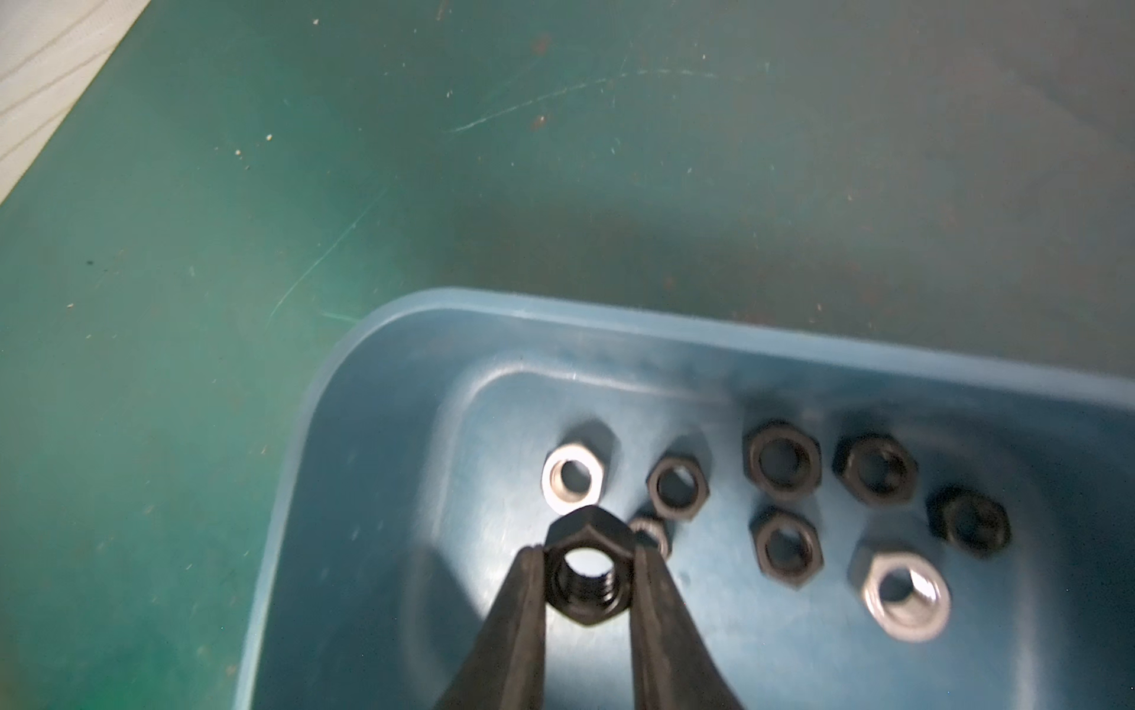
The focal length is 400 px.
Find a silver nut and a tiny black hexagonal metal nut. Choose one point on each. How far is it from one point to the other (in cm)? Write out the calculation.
Silver nut: at (912, 617), depth ≈ 13.0 cm
Tiny black hexagonal metal nut: at (794, 570), depth ≈ 13.7 cm
Offset across the image ≈ 3.6 cm
Depth offset = 13.7 − 13.0 = 0.7 cm
Distance = √(offset across the image² + depth offset²) = √(3.6² + 0.7²) = 3.7 cm
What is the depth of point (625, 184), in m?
0.180
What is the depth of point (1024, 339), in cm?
14.1
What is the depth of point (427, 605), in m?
0.169
